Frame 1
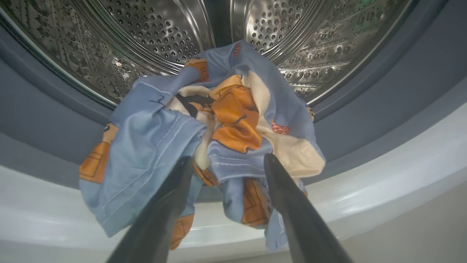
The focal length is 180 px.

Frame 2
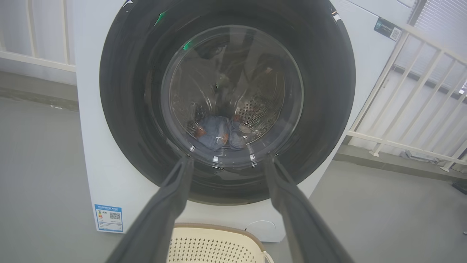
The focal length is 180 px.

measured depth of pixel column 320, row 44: 30.4 centimetres
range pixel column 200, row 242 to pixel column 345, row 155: 143.1 centimetres
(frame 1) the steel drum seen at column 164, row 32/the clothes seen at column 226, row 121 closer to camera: the clothes
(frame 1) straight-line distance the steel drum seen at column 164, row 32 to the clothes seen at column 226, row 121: 36.1 centimetres
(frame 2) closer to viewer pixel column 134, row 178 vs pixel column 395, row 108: pixel column 134, row 178
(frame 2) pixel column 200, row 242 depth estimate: 49.2 centimetres
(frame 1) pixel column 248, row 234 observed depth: 22.5 centimetres
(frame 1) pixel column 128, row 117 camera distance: 11.3 centimetres
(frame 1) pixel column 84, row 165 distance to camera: 11.2 centimetres
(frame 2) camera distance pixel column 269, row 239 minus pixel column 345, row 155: -86.8 centimetres
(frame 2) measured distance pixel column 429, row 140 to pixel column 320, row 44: 209.9 centimetres
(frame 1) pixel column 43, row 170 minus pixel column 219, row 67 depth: -9.7 centimetres
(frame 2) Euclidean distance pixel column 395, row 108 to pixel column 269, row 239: 160.0 centimetres
